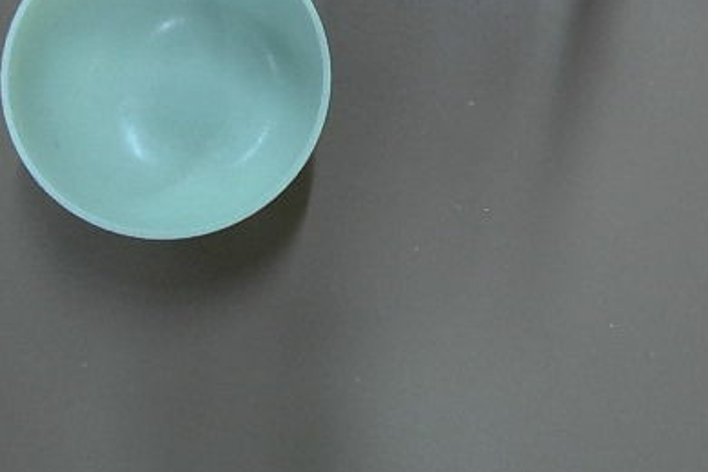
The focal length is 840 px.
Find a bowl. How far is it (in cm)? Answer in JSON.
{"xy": [167, 60], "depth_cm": 39.9}
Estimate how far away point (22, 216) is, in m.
0.395
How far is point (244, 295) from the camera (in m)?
0.398
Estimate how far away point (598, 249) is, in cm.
40.8
